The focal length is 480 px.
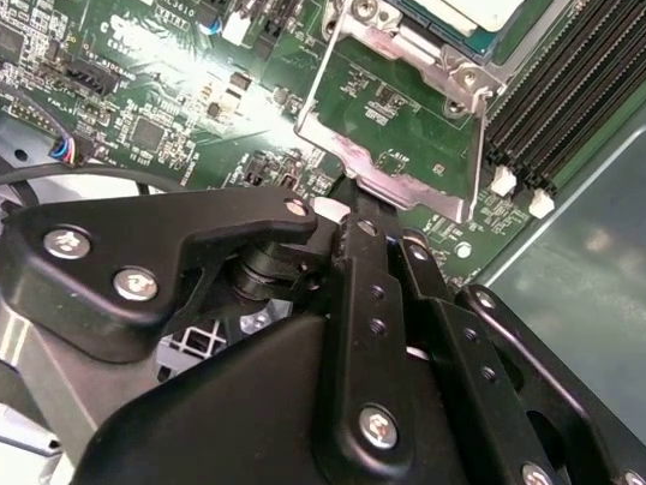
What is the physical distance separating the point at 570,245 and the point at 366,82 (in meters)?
0.11

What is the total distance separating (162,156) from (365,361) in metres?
0.15

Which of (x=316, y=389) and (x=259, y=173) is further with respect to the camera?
(x=259, y=173)

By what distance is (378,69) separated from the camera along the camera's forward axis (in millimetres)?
176

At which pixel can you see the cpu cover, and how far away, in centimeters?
[370, 167], 16.2 centimeters

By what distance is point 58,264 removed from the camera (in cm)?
6.6

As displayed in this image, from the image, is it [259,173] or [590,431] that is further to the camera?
[259,173]

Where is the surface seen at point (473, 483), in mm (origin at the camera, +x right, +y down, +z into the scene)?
(22, 35, 70)

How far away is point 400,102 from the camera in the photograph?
18.4 cm

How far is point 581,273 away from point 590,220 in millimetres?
34

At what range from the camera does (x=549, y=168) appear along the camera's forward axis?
19.2 cm

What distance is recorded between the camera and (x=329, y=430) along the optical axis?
0.06 meters

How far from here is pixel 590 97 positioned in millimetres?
178

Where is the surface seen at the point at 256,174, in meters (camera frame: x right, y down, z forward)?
(-0.028, -0.029, 0.203)

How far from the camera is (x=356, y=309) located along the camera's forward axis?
0.09 metres

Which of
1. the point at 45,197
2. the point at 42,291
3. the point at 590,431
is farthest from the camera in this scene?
the point at 45,197

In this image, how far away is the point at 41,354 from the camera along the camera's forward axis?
67 mm

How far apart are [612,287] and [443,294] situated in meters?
0.14
